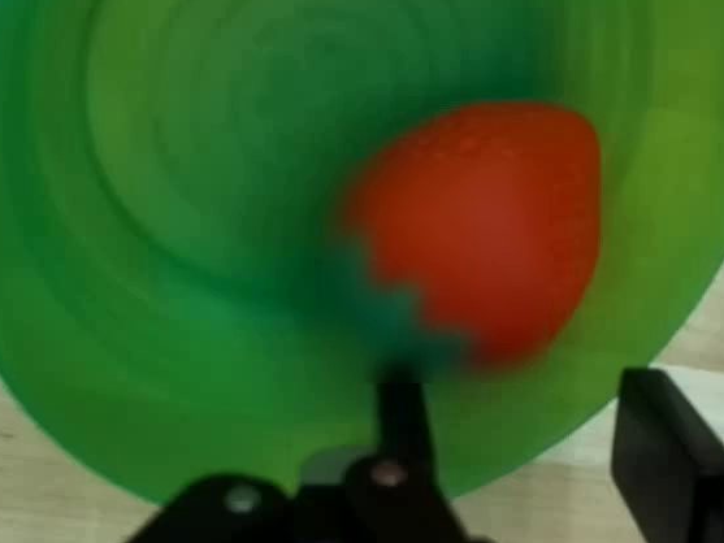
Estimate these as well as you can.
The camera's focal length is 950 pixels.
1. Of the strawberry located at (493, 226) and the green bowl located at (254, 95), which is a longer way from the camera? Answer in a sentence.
Ranking the strawberry located at (493, 226) and the green bowl located at (254, 95) by depth, the farther comes out as the green bowl.
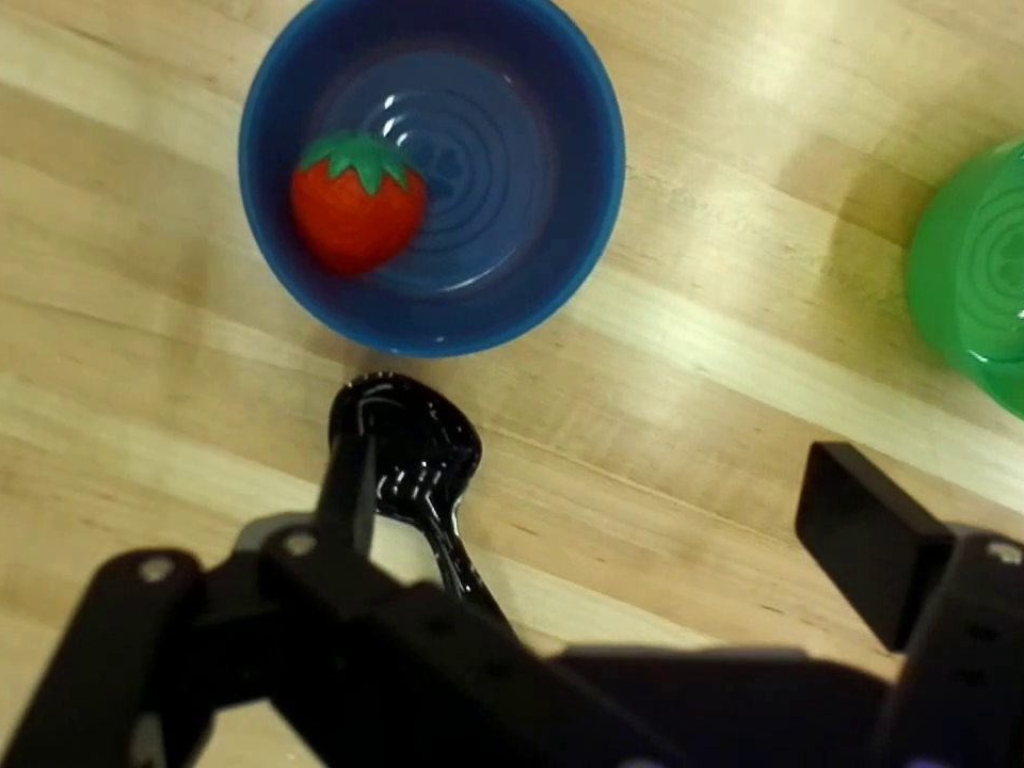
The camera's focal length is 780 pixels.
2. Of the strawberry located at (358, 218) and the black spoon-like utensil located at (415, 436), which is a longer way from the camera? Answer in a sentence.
Ranking the strawberry located at (358, 218) and the black spoon-like utensil located at (415, 436) by depth, the farther comes out as the black spoon-like utensil.
